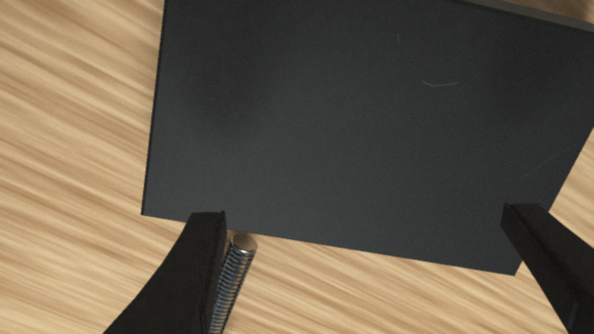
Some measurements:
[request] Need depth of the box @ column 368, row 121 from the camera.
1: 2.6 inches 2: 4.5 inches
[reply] 2
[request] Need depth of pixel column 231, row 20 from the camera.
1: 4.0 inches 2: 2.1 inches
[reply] 1
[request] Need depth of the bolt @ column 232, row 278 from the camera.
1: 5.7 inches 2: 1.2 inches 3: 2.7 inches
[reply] 1
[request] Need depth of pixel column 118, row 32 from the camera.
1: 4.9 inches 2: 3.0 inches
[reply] 1
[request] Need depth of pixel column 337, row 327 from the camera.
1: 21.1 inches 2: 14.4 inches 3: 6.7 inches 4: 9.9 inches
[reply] 3
